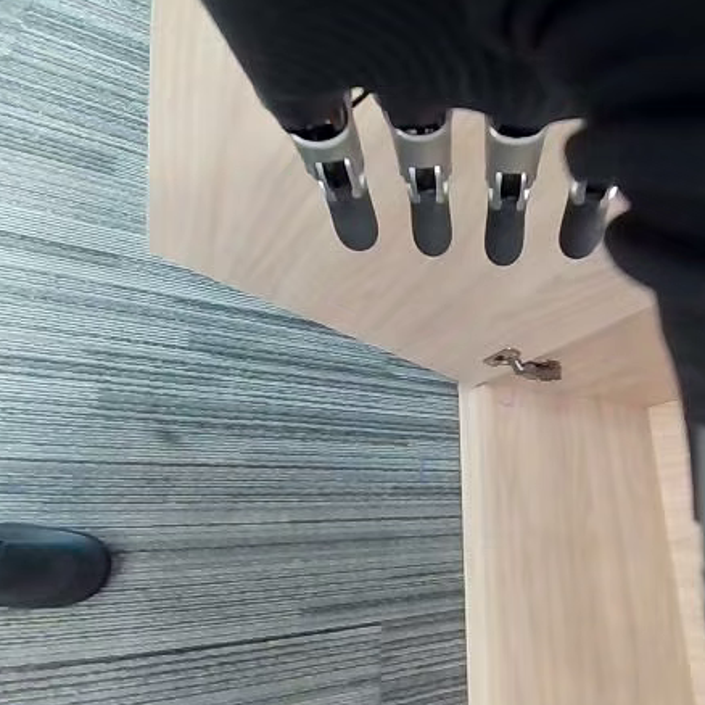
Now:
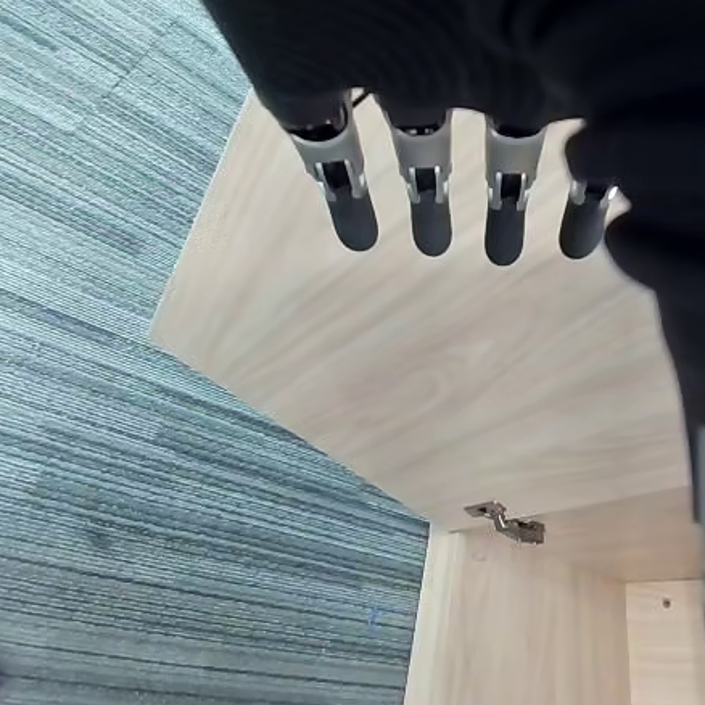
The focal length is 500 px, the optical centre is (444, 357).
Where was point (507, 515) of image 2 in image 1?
[523, 358]
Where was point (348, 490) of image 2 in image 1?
[376, 365]
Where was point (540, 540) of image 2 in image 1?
[557, 376]
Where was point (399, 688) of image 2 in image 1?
[457, 516]
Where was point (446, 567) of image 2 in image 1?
[478, 413]
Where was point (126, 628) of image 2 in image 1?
[214, 502]
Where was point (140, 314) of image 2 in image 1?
[136, 232]
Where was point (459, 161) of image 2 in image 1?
out of view
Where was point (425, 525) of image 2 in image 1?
[453, 386]
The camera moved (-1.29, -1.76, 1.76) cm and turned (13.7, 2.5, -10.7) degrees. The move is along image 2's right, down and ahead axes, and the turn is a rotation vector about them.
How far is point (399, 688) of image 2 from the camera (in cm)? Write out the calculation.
Same point in image 1: (457, 516)
Lens distortion: small
With the camera's turn undone = (457, 516) rotated by (-13.7, -2.5, 10.7) degrees = (390, 658)
Parallax in y = 658 - 688 = -30 px
Pixels from centre = 658 - 357 = 301 px
Depth = (focal length * move down - pixels from centre * move ahead) / parallax = (500 * (-1.76) - 301 * 1.76) / (-30) = (-880 - 529.76) / (-30) = -1409.76 / (-30) = 47.0 cm
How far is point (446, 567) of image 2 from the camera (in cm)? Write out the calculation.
Same point in image 1: (478, 413)
Lens distortion: small
With the camera's turn undone = (478, 413) rotated by (-13.7, -2.5, 10.7) degrees = (434, 543)
Parallax in y = 543 - 567 = -24 px
Pixels from centre = 543 - 357 = 186 px
Depth = (focal length * move down - pixels from centre * move ahead) / parallax = (500 * (-1.76) - 186 * 1.76) / (-24) = (-880 - 327.36) / (-24) = -1207.36 / (-24) = 50.3 cm
